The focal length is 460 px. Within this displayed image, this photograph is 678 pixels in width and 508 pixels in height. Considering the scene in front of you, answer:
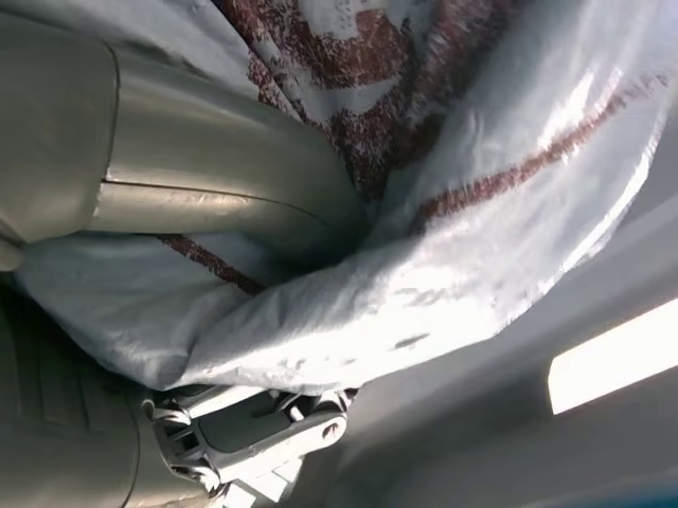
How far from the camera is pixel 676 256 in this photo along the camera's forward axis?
1592mm

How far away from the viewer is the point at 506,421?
208.0cm

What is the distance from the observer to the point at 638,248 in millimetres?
1642

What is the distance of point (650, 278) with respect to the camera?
1.65 metres

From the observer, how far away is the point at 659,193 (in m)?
1.56

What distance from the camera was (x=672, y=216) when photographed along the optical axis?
1.57m

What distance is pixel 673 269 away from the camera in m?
1.61
